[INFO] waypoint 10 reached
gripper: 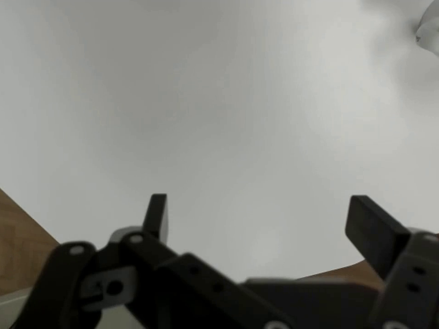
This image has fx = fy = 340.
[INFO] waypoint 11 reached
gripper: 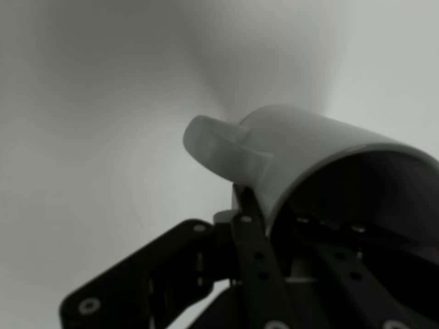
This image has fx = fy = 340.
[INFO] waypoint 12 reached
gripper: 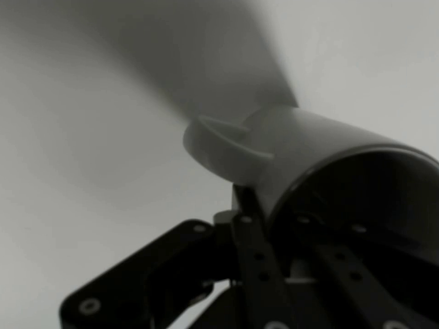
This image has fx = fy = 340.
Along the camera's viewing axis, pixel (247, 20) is 21 centimetres out.
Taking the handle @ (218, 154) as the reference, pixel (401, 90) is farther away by 10 centimetres.
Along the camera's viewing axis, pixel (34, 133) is 24 centimetres out.
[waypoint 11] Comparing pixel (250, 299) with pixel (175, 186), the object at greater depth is pixel (175, 186).
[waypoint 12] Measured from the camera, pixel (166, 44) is 21 centimetres away.
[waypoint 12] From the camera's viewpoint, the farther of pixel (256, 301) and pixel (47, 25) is pixel (47, 25).
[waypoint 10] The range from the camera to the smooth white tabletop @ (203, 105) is 44 centimetres.
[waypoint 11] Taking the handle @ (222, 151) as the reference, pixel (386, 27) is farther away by 8 centimetres.
